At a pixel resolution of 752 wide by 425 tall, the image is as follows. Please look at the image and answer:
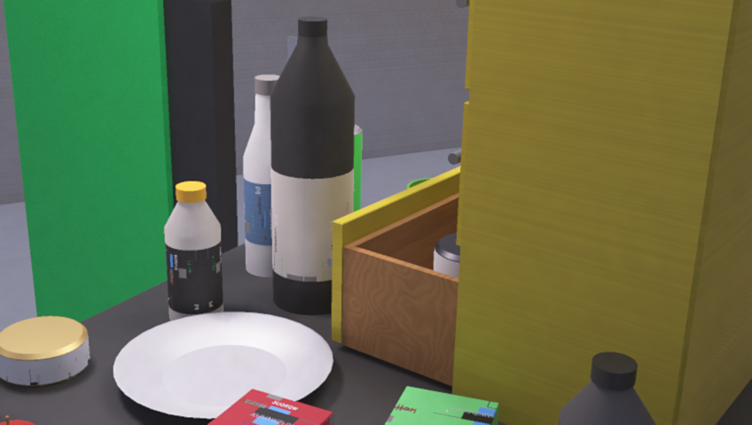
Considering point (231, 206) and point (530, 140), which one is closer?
point (530, 140)

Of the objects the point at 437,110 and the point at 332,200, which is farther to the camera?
the point at 437,110

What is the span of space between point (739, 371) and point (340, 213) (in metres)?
0.419

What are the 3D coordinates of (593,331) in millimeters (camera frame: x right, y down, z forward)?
(175, 96, 792)

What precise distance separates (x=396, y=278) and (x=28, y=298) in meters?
2.618

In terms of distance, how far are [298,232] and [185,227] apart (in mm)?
116

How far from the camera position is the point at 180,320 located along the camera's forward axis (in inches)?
39.53

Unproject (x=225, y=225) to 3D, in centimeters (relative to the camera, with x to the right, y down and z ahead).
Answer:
(-33.4, 2.9, 219.2)

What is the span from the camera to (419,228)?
3.414 ft

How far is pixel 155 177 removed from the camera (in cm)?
221.4

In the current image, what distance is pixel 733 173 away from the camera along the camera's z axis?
742mm

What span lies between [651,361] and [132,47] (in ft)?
5.339

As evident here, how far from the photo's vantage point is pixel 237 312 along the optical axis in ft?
3.360

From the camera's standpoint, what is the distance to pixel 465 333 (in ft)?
2.858

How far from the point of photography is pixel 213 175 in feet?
7.009

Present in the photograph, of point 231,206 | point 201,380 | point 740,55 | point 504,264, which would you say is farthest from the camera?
point 231,206

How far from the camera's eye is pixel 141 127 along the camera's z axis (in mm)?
2193
